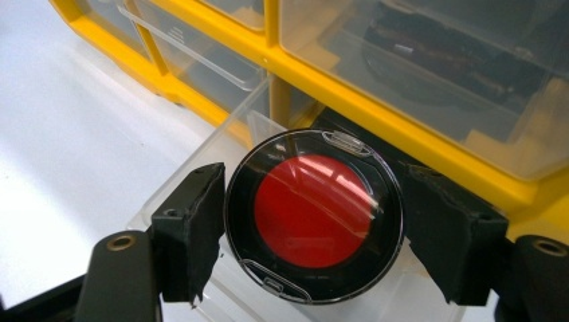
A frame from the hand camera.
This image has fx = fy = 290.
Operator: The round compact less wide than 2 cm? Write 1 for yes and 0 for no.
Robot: 0
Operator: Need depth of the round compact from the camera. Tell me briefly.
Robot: The depth of the round compact is 8.4 cm.
